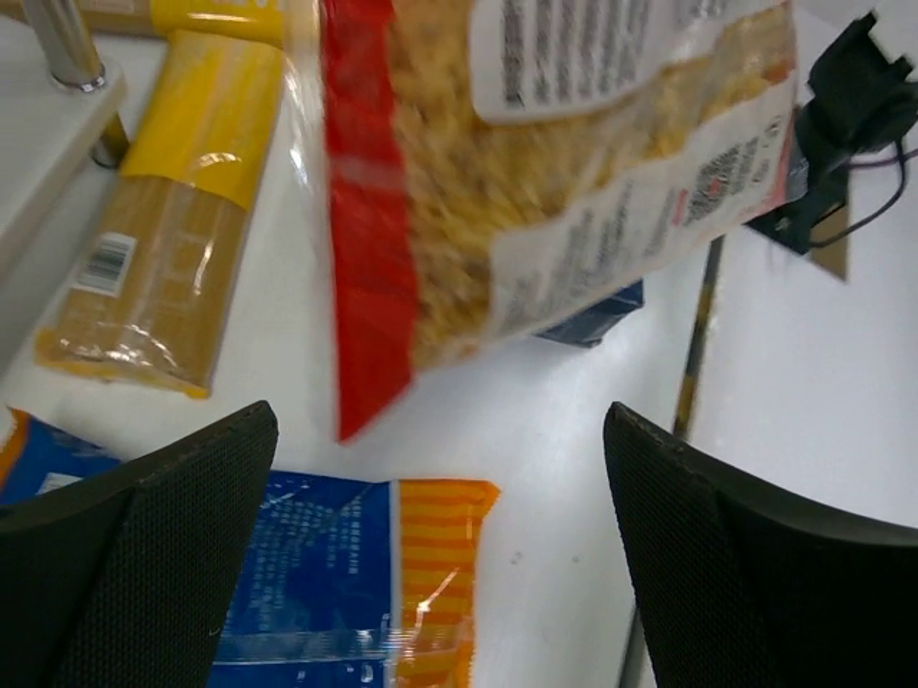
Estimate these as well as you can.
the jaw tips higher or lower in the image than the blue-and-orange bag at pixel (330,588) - Higher.
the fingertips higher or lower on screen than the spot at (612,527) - Higher.
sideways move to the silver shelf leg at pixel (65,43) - Left: 20.2 centimeters.
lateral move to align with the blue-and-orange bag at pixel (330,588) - Left: 5.6 centimeters.
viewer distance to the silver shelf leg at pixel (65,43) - 29.1 centimeters.
